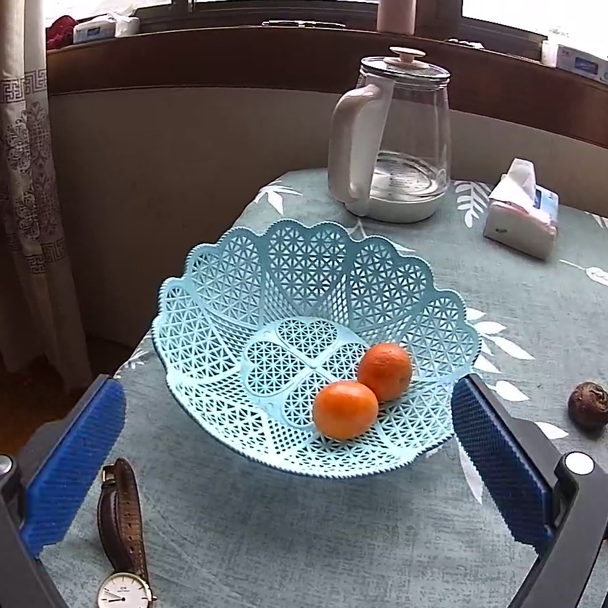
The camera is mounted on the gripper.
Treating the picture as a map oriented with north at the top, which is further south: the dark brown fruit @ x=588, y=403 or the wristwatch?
The wristwatch.
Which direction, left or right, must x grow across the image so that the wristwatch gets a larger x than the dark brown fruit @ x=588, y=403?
Left.
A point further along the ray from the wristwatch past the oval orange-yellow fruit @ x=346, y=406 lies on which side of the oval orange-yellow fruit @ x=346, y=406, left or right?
Right.
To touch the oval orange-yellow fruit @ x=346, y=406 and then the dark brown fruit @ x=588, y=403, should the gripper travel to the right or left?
Right.
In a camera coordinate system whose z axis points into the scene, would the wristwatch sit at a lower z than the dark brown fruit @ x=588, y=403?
Yes.
